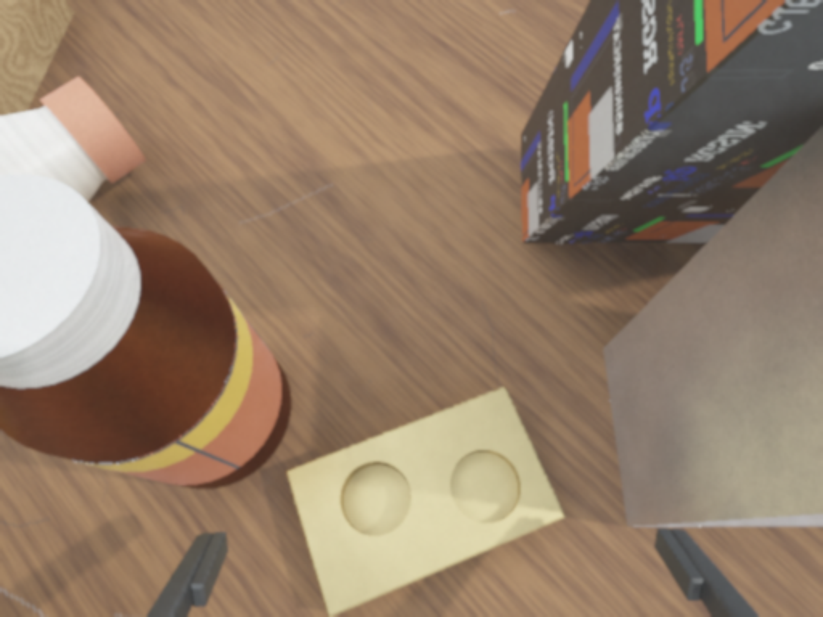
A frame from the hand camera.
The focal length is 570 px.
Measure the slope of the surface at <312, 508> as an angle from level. 0 degrees
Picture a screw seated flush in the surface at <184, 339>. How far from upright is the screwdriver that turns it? 62 degrees
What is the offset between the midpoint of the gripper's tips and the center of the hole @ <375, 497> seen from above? 19 millimetres
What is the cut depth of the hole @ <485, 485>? 5 millimetres
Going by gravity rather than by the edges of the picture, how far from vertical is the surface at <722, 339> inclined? 0 degrees
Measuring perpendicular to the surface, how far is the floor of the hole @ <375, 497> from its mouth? 9 millimetres
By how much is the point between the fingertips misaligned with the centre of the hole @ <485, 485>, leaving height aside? 18 millimetres
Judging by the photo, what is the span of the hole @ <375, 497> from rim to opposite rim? 19 millimetres
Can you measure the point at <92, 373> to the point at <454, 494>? 98 millimetres
